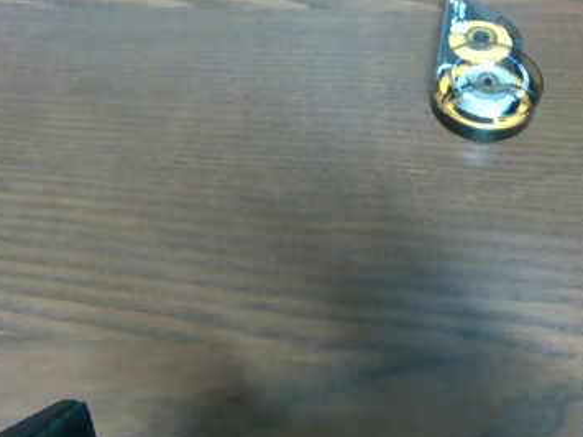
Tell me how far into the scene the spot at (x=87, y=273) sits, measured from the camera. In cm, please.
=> 21.0 cm, roughly.
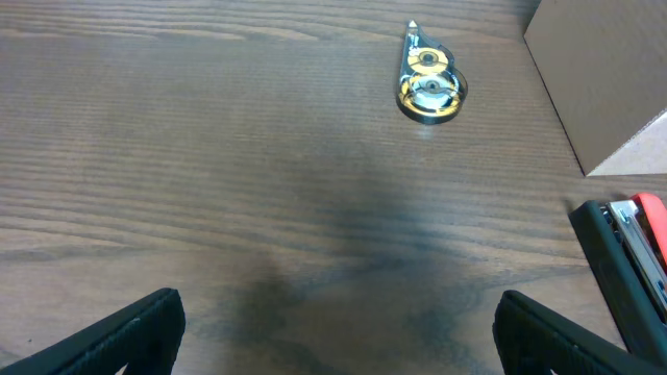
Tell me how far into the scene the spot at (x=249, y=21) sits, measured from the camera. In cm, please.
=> 28.8 cm, roughly.
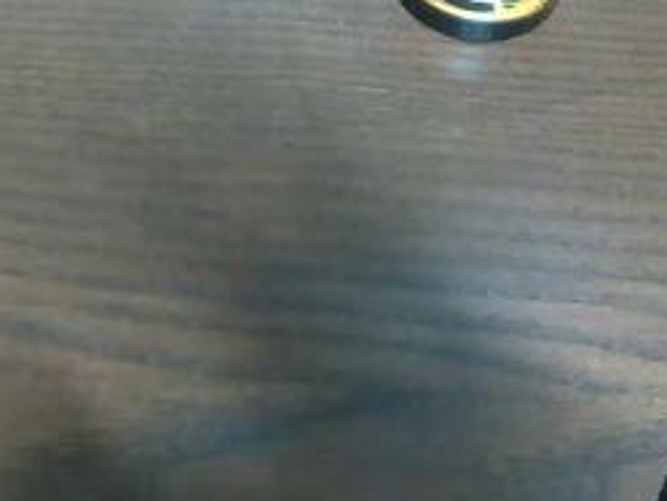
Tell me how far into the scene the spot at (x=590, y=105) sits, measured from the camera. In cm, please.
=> 22.6 cm, roughly.
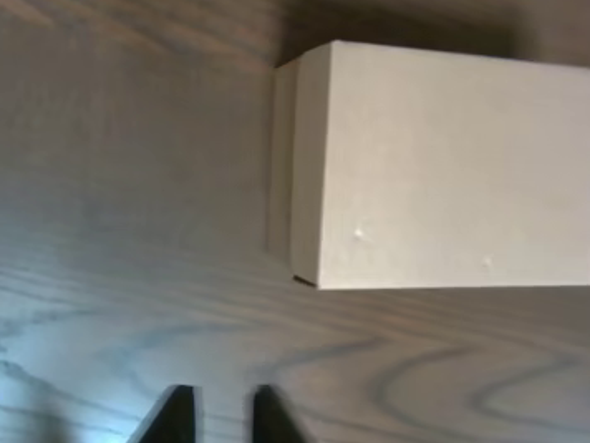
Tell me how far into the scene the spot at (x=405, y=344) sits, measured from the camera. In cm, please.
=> 44.9 cm, roughly.
